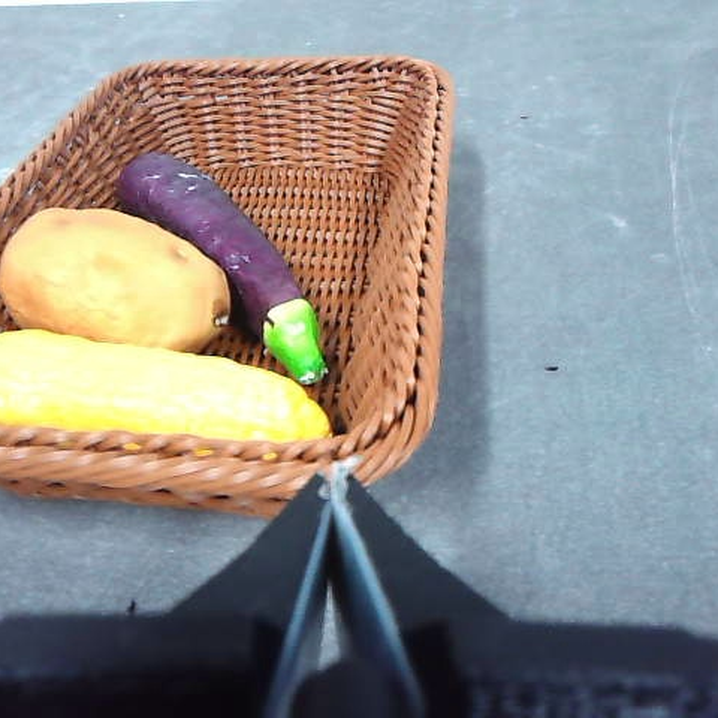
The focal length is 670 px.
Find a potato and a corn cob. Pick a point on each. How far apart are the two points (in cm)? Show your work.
Potato: pixel (108, 280), depth ≈ 23.8 cm
Corn cob: pixel (136, 391), depth ≈ 21.7 cm
Offset across the image ≈ 4.1 cm
Depth offset = 23.8 − 21.7 = 2.1 cm
Distance = √(offset across the image² + depth offset²) = √(4.1² + 2.1²) = 4.6 cm
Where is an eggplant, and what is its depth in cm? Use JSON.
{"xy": [219, 238], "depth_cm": 27.9}
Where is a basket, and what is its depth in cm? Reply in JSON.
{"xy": [427, 298], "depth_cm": 22.4}
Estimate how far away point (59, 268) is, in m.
0.24
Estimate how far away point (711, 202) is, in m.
0.36
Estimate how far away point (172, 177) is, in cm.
30.8
